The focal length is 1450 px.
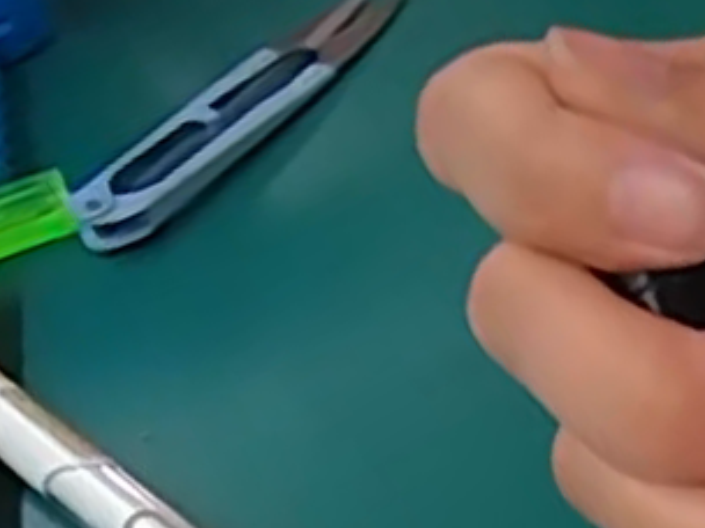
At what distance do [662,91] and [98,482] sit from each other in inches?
5.14

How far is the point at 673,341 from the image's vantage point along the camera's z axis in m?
0.150

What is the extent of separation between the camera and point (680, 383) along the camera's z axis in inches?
5.79

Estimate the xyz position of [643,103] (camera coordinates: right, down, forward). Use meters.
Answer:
(0.032, -0.018, 0.158)

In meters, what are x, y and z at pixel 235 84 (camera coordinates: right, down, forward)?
(-0.026, -0.042, 0.357)

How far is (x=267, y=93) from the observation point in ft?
1.160

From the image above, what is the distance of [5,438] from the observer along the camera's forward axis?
27.1cm

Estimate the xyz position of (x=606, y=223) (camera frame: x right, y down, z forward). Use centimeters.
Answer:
(2.7, -0.4, 15.4)

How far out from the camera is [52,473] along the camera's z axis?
258 millimetres

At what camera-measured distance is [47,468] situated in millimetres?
260

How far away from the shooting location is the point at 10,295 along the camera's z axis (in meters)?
0.326

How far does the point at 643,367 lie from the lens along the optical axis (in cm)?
14.9

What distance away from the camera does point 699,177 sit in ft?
0.490
